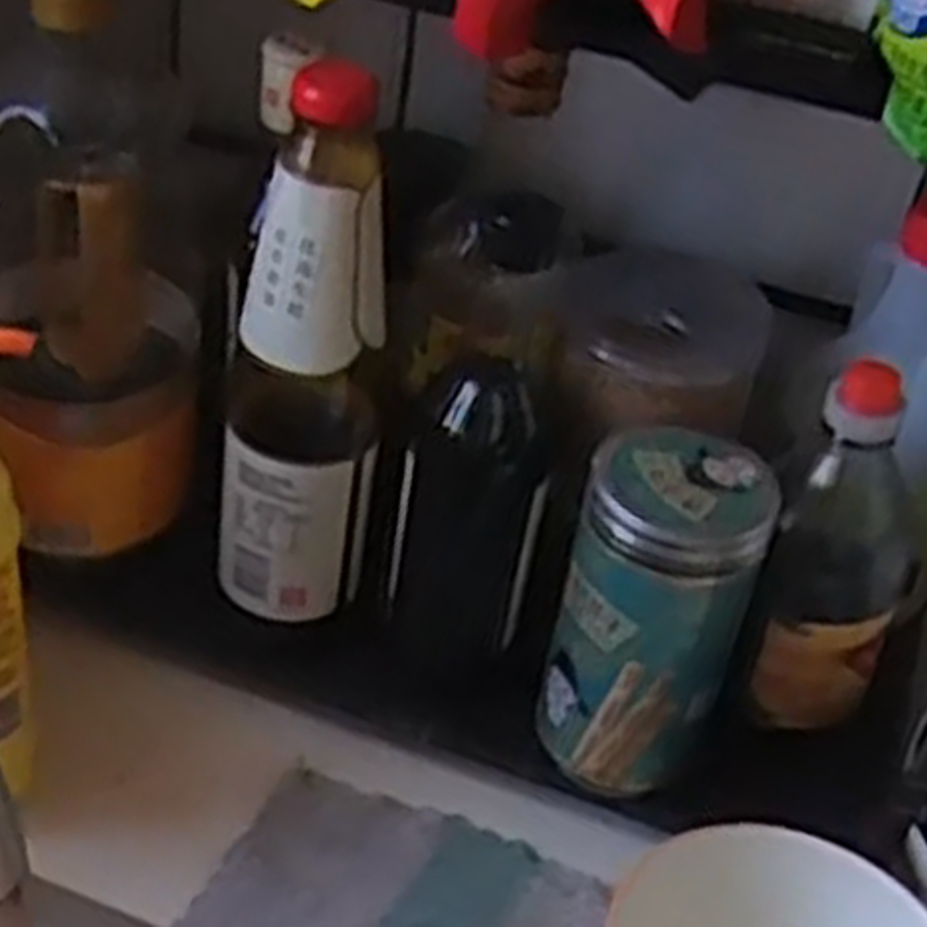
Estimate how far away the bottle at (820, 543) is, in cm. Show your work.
Edge pixels: (881, 359), (808, 730)
Real size ≈ 15.5 cm
Size in pixels = √((881 - 808)² + (730 - 359)²) = 378 px
Focal length ≈ 1540 px
Distance = focal length × real size / size in pixels = 1540 × 15.5 / 378 = 63.1 cm
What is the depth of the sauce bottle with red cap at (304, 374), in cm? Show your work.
Edge pixels: (325, 55), (286, 623)
Real size ≈ 23.3 cm
Size in pixels = √((325 - 286)² + (623 - 55)²) = 569 px
Distance = focal length × real size / size in pixels = 1540 × 23.3 / 569 = 63.1 cm
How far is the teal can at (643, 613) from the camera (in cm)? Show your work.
Edge pixels: (692, 429), (610, 797)
Real size ≈ 15.5 cm
Size in pixels = √((692 - 610)² + (797 - 429)²) = 377 px
Distance = focal length × real size / size in pixels = 1540 × 15.5 / 377 = 63.3 cm
